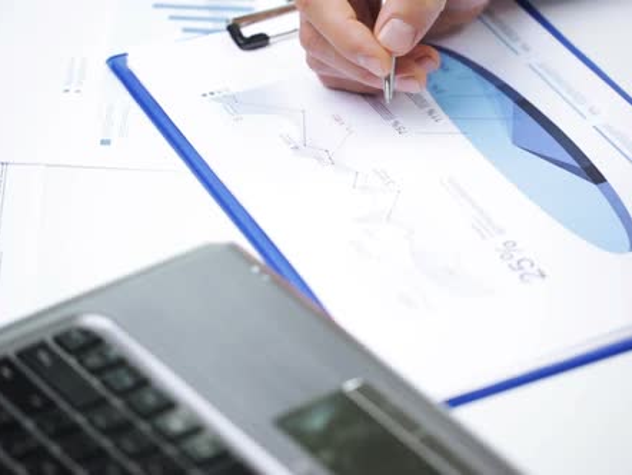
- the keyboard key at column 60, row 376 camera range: 59.5 centimetres
